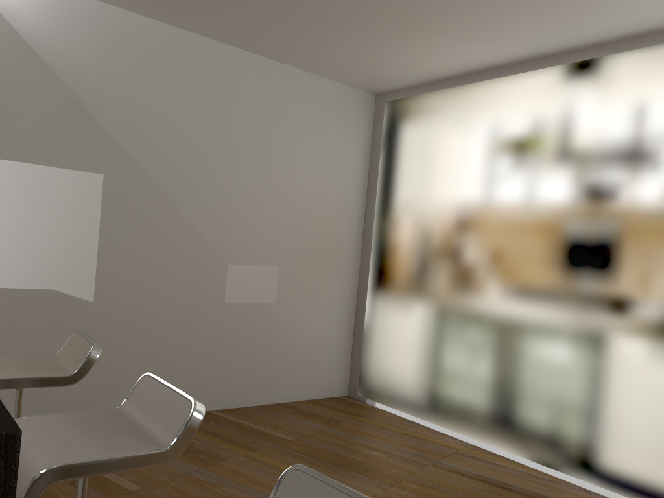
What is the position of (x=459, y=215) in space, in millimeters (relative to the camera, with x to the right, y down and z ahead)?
(968, -254, 4371)

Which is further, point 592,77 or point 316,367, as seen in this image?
point 316,367

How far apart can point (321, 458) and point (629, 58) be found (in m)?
3.08

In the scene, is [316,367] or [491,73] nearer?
[491,73]

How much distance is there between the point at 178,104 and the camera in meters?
4.07

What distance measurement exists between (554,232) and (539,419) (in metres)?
1.22

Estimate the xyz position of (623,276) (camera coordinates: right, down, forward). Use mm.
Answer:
(1721, 163, 3396)

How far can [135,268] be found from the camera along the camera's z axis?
12.9 feet

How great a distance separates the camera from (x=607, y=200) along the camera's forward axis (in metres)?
3.50

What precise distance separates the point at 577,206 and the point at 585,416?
1.30m

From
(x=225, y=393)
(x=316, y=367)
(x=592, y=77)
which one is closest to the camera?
(x=592, y=77)

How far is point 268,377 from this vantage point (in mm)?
4677

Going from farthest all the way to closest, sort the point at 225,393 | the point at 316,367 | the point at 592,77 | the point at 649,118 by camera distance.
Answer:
the point at 316,367
the point at 225,393
the point at 592,77
the point at 649,118

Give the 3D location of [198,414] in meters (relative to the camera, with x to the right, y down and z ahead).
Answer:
(-0.35, 0.44, 1.52)

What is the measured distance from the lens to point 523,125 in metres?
4.00

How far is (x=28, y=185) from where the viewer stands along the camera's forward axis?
11.5 feet

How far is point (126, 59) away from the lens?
3.83 meters

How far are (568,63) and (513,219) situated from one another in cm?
108

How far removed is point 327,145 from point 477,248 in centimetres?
158

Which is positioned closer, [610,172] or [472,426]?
[610,172]

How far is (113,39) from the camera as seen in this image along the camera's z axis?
3770 millimetres

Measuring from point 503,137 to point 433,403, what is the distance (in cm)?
206

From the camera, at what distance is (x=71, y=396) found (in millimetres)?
3725
